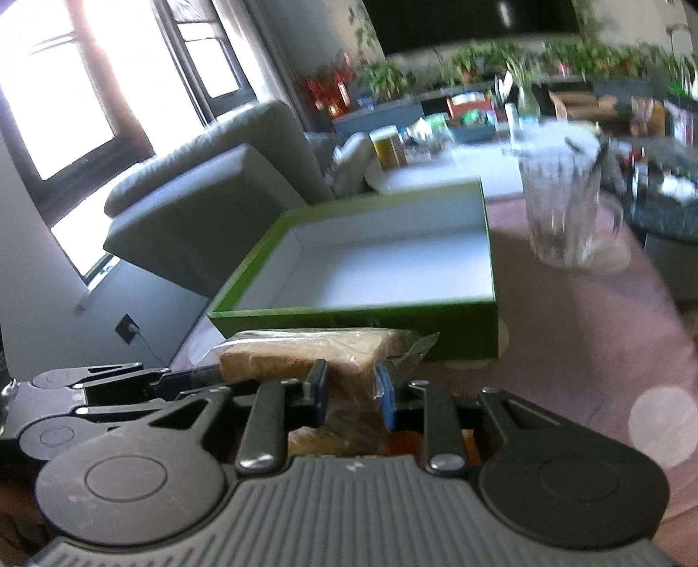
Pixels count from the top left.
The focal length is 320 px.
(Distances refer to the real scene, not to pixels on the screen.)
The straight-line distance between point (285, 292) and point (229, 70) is 2253 mm.
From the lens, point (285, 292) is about 417 mm away.
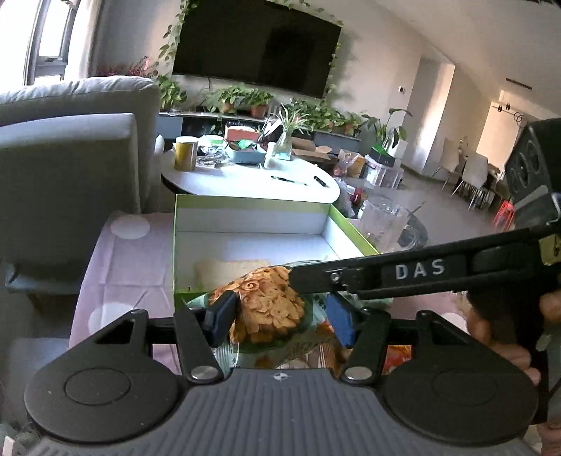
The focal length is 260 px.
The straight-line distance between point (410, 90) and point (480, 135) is 2417 mm.
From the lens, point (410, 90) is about 2921 mm away.
